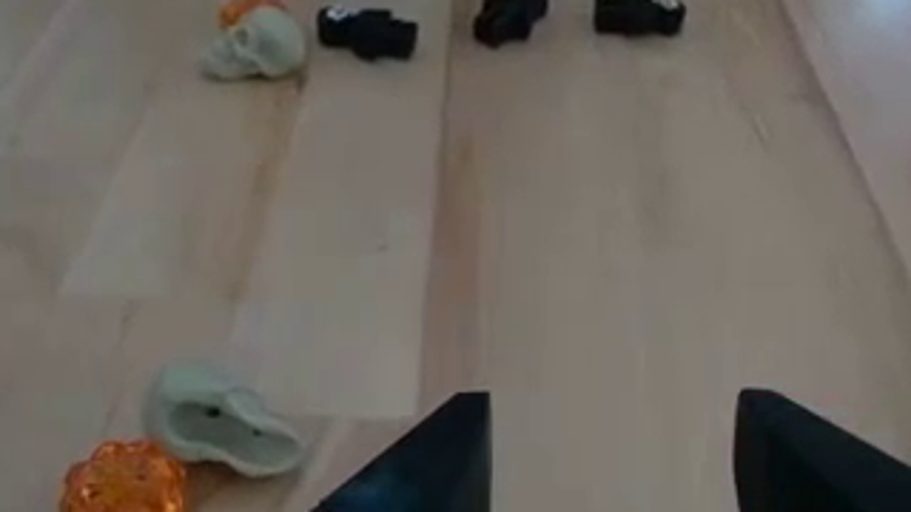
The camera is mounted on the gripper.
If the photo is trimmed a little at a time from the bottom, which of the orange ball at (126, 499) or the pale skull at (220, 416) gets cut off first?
The orange ball
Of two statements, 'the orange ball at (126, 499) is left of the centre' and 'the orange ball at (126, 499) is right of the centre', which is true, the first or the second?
The first
